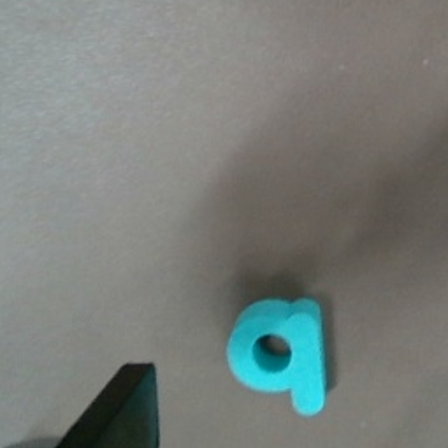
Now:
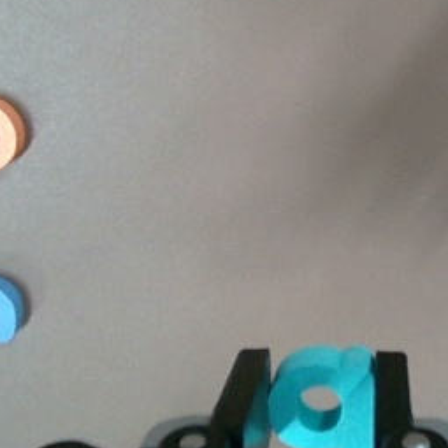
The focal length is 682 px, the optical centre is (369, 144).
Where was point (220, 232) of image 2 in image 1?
[120, 108]
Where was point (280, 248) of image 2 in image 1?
[210, 135]
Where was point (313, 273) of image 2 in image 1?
[262, 175]
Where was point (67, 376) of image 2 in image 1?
out of view
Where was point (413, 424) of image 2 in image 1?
on the gripper
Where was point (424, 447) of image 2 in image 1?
on the gripper
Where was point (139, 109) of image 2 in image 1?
out of view
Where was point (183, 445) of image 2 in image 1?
on the gripper
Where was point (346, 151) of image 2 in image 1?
out of view
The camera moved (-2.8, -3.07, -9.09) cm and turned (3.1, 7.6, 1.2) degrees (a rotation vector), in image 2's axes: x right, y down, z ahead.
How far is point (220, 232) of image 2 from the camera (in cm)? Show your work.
Match in image 1: (120, 108)
Lens distortion: small
With the camera's turn undone = (120, 108) rotated by (-3.1, -7.6, -1.2) degrees = (12, 150)
Disparity in x = 12 - 220 = -208 px
Pixels from centre = 12 - 369 = -357 px
Depth = (focal length · move right - pixels from centre · move ahead) / disparity = (682 · (-2.8) - (-357) · (-9.09)) / (-208) = (-1909.6 - 3245.13) / (-208) = -5154.73 / (-208) = 24.8 cm
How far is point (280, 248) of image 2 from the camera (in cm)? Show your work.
Match in image 1: (210, 135)
Lens distortion: small
With the camera's turn undone = (210, 135) rotated by (-3.1, -7.6, -1.2) degrees = (111, 177)
Disparity in x = 111 - 280 = -169 px
Pixels from centre = 111 - 369 = -258 px
Depth = (focal length · move right - pixels from centre · move ahead) / disparity = (682 · (-2.8) - (-258) · (-9.09)) / (-169) = (-1909.6 - 2345.22) / (-169) = -4254.82 / (-169) = 25.2 cm
